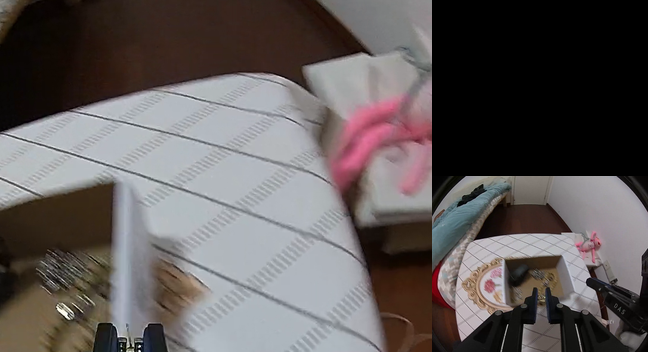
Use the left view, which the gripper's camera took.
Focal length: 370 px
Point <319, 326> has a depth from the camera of 9 in.
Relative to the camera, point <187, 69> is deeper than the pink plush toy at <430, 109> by 24 in.
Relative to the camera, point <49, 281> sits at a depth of 10 in.
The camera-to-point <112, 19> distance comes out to 63 in.
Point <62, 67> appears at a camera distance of 54 in.
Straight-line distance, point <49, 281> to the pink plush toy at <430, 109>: 27 in.
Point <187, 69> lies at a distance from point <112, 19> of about 27 in.
